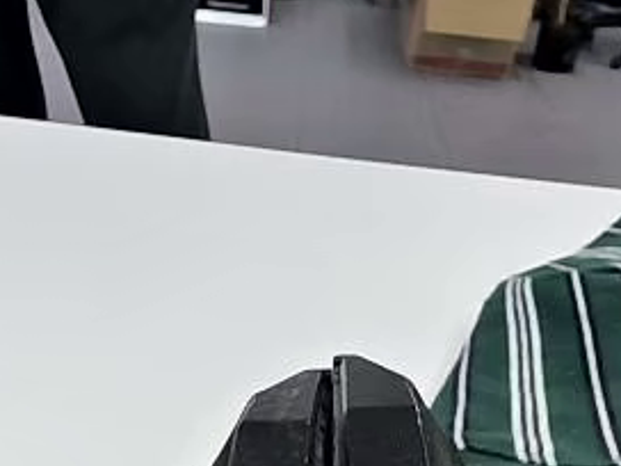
- Quick sanity check: the point at column 49, row 389 more than 20cm out from the camera? (yes/no)
- Yes.
- how much deeper in the frame is the point at column 126, row 286 than the point at column 576, row 455
Roughly is fine. Use a full sentence.
- Compared with the point at column 576, row 455, the point at column 126, row 286 is farther from the lens by 12cm.
- Would you say the point at column 425, row 455 lies more than 3cm from where the camera is? (yes/no)
- Yes.
